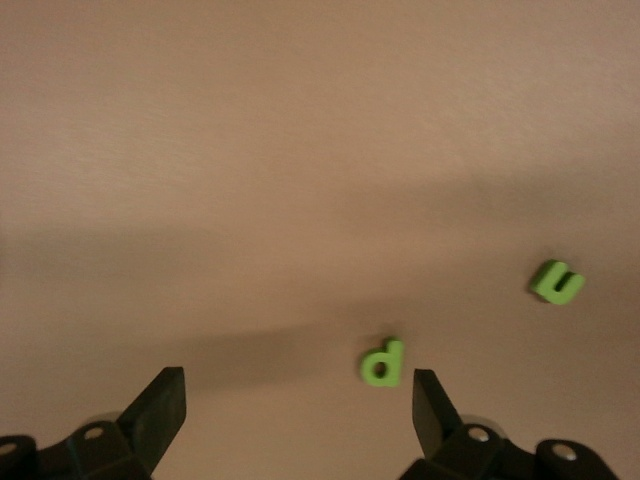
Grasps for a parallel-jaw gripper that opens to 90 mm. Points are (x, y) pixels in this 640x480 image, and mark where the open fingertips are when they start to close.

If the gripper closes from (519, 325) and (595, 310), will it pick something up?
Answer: No

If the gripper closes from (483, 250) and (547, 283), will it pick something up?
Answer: No

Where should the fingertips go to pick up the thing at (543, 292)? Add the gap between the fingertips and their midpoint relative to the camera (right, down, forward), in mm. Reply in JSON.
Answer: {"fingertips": [[527, 262], [581, 301]], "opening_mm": 46, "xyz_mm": [148, 24, 245]}

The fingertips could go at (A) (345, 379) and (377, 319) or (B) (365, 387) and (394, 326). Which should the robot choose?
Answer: B

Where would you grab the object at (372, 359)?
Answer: [[346, 358], [414, 359]]

